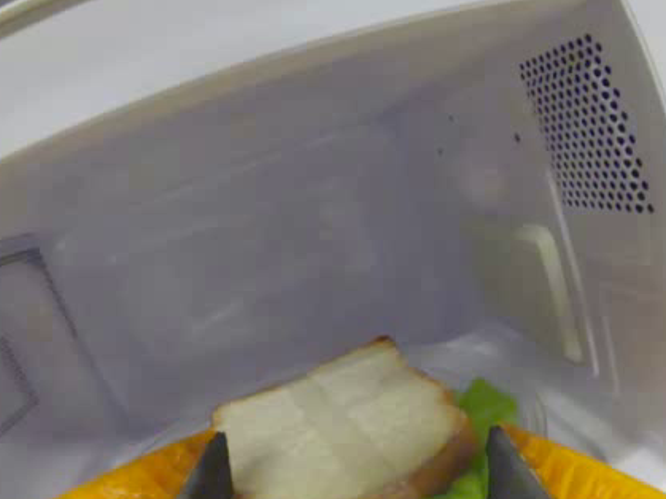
[request] Tell me the distance from the camera to the spot at pixel x=302, y=324. Tell me briefly.
[reply] Looks like 36.5 cm.
[request] Tell me the distance from the camera to the spot at pixel x=325, y=34. Tell me briefly.
[reply] Looks like 8.6 cm.
[request] Tell me the distance from the camera to the spot at pixel x=584, y=7. Tell me briefly.
[reply] Looks like 10.8 cm.
[request] Tell me the distance from the camera to the spot at pixel x=147, y=329. Tell me briefly.
[reply] Looks like 34.8 cm.
[request] Tell me the distance from the camera to the spot at pixel x=248, y=243. Tell me briefly.
[reply] Looks like 34.7 cm.
[request] Tell me the distance from the camera to the spot at pixel x=2, y=146. Tell me briefly.
[reply] Looks like 8.0 cm.
[request] Give me the range from the camera to the spot at pixel x=482, y=161. Tell me briefly.
[reply] Approximately 23.0 cm.
[request] What's the as-the-crow-flies distance from the spot at pixel x=248, y=243 to the spot at pixel x=584, y=7? Answer in a sentence.
[reply] It's about 27.7 cm.
